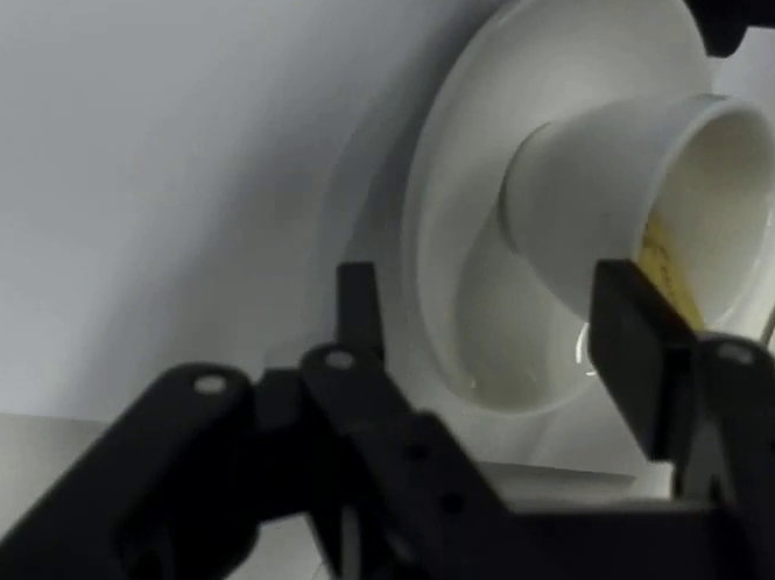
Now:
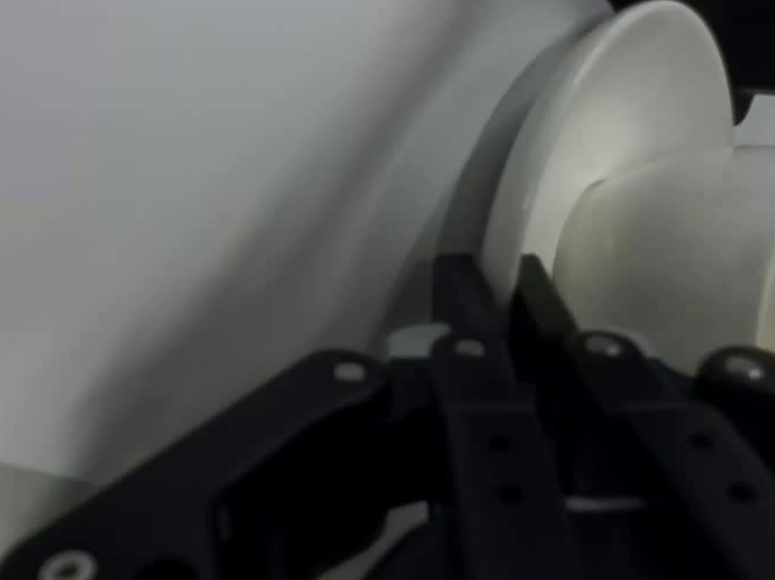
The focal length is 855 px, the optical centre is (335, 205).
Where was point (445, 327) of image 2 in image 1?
on the gripper
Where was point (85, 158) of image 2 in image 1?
[122, 188]
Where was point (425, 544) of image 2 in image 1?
on the gripper
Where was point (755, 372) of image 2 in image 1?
on the gripper
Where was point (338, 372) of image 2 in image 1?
on the gripper
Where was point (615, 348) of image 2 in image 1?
on the gripper
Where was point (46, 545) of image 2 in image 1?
on the gripper
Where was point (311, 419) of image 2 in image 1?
on the gripper
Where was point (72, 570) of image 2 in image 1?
on the gripper
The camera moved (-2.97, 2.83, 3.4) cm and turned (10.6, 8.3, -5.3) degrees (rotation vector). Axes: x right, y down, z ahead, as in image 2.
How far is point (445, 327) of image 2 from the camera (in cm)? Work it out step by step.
Match in image 1: it moves with the camera, so can't triangulate
Depth ≈ 14.3 cm
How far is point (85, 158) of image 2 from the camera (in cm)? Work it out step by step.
Match in image 1: (122, 188)
Lens distortion: small
Corrected for the turn = (122, 188) rotated by (-10.6, -8.3, 5.3) degrees = (-24, 324)
Shift in y = 324 − 158 = 166 px
Pixels from centre = 324 − 205 = 119 px
Depth = (focal length × move down − pixels from centre × move ahead) / shift = (855 × 2.83 − 119 × 3.4) / 166 = (2419.65 − 404.6) / 166 = 2015.05 / 166 = 12.1 cm
